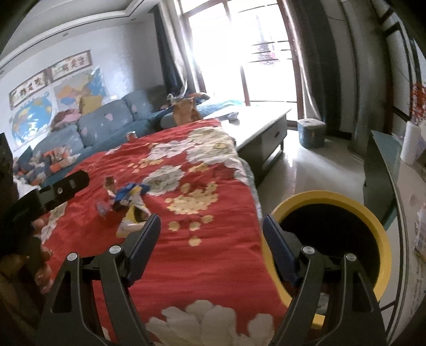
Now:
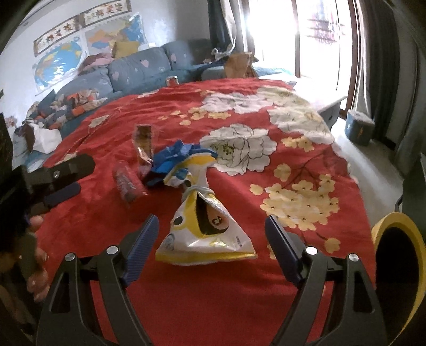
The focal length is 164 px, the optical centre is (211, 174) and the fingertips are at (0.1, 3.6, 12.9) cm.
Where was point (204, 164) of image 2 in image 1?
[139, 191]
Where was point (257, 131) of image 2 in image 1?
[175, 167]
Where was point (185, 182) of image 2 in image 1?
[129, 201]
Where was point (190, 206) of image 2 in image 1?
[130, 212]
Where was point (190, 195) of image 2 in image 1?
[130, 206]
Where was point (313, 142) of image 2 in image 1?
[208, 164]
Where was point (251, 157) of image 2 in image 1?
[169, 184]
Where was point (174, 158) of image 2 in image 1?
[124, 191]
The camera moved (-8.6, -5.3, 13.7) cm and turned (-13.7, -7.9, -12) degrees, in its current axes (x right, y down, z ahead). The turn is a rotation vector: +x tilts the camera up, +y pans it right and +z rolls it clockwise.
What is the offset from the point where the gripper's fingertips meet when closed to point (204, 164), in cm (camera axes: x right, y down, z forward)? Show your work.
In image 1: (139, 191)
Lens distortion: too large to triangulate
Estimated depth: about 15.1 cm
Right of the camera = (x - centre x) * depth / focal length = (204 - 211) * 15.1 / 164 = -0.6 cm
Down from the camera = (y - centre y) * depth / focal length = (164 - 174) * 15.1 / 164 = -0.9 cm
Offset = (right, down, depth) - fingertips = (-0.6, -0.9, 15.1) - (0.1, 3.6, 12.9) = (-0.7, -4.5, 2.2) cm
Would the fingertips close on that exact spot? no
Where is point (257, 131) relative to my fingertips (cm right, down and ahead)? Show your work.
In image 1: (175, 167)
Lens distortion: small
Corrected for the turn = (175, 167) rotated by (13.7, 7.9, 12) degrees = (203, 122)
Shift in x = 203 - 257 = -54 px
Pixels from centre = 203 - 211 = -8 px
Depth = (focal length * move right - pixels from centre * move ahead) / shift = (164 * (-8.6) - (-8) * 13.7) / (-54) = (-1410.4 - (-109.6)) / (-54) = -1300.8 / (-54) = 24.1 cm
Right of the camera: about 7.0 cm
Down from the camera: about -6.7 cm
Offset = (right, down, depth) - fingertips = (7.0, -6.7, 24.1) - (0.1, 3.6, 12.9) = (6.9, -10.3, 11.2) cm
Would the fingertips close on that exact spot? no
